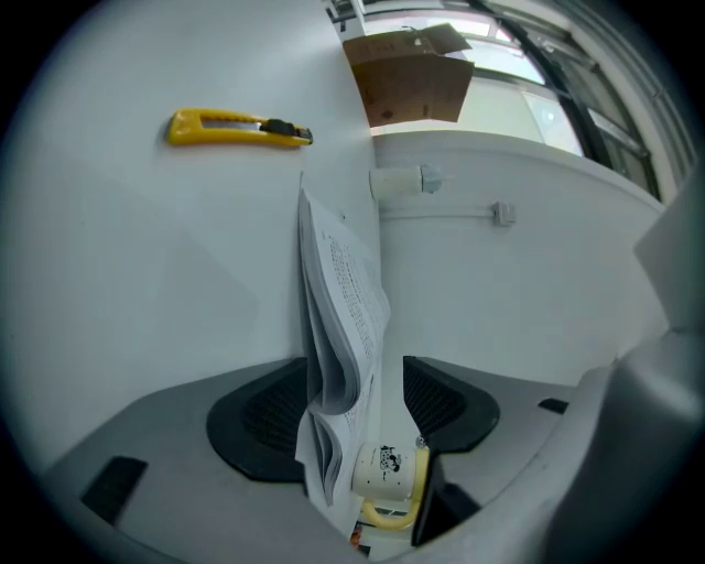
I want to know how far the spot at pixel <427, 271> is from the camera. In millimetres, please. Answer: Looks like 611 millimetres.
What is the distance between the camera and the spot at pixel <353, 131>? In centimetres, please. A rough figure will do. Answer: It's 27 centimetres away.
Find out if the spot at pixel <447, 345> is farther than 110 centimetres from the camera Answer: No.
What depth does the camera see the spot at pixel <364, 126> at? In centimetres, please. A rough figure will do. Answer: 39 centimetres or so.
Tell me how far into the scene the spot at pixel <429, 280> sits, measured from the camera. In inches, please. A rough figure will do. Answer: I'd say 24 inches.
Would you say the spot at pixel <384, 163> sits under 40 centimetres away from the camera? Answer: No.
